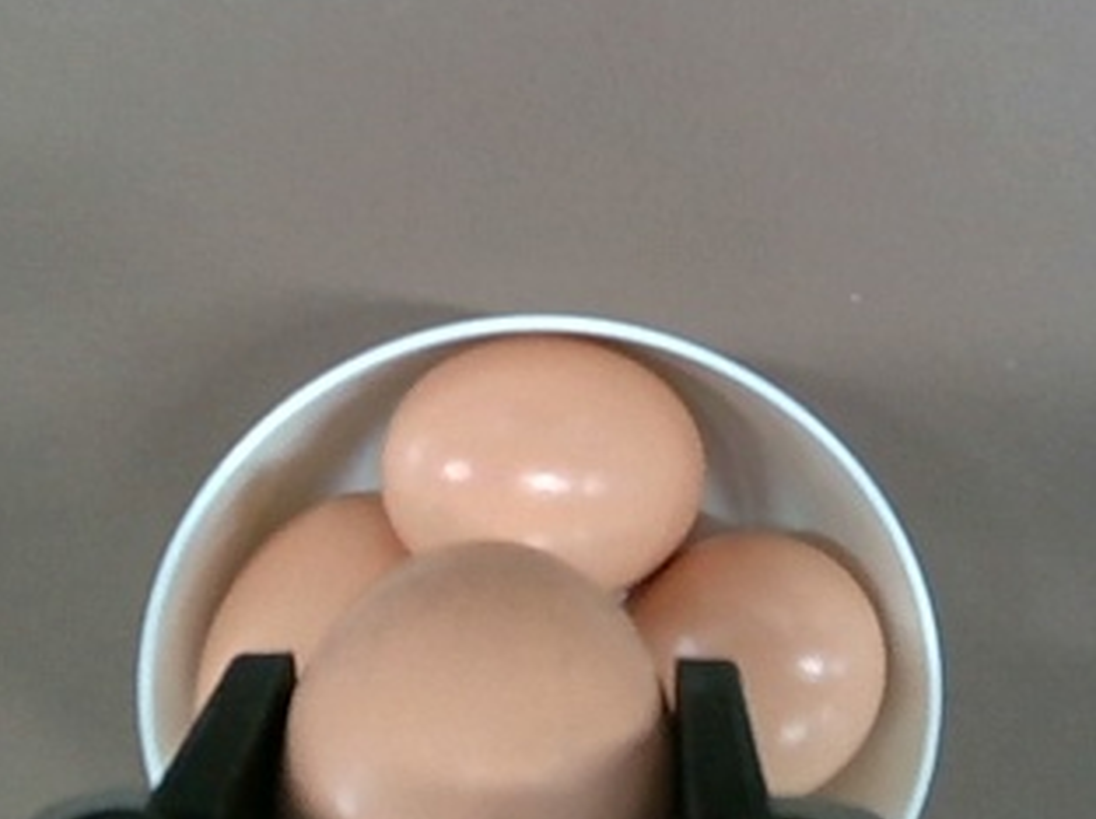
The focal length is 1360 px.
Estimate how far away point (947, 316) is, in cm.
24.0
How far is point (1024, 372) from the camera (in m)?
0.24
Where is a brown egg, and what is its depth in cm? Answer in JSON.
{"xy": [544, 442], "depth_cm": 19.0}
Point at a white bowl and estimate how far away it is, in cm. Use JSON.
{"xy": [786, 470], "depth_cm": 21.4}
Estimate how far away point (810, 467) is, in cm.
20.9
